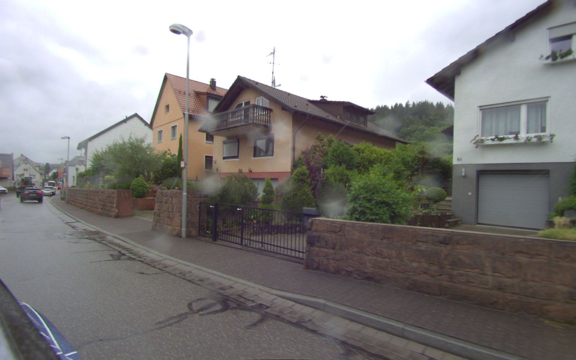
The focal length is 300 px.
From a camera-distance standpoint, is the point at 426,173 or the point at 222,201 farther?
the point at 426,173

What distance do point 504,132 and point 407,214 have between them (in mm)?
8775

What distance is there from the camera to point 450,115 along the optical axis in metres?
12.3

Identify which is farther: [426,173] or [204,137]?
[204,137]

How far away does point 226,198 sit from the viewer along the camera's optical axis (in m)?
10.3

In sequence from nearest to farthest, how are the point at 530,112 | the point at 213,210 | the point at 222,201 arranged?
1. the point at 213,210
2. the point at 222,201
3. the point at 530,112

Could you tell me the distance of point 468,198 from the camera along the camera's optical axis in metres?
12.0

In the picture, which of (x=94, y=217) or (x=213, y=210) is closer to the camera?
(x=213, y=210)

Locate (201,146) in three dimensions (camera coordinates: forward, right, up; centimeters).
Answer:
(2888, -793, 306)

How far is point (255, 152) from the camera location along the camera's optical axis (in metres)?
19.7

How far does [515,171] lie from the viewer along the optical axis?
36.6 feet

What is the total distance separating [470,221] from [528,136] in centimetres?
358

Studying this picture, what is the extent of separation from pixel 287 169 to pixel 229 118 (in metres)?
5.27

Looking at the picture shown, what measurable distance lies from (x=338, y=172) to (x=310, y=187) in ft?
9.67

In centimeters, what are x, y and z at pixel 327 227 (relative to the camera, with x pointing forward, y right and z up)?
(995, 146, -156)

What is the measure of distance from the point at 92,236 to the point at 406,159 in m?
16.4

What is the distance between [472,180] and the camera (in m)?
11.9

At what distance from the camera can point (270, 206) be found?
396 inches

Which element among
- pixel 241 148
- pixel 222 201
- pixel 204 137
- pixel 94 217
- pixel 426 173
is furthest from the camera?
pixel 204 137

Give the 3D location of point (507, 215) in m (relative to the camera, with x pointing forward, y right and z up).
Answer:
(11.32, 8.46, -1.34)

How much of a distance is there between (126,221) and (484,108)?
1588 cm

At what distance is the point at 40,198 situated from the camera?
3020cm

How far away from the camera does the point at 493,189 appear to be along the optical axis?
38.3ft
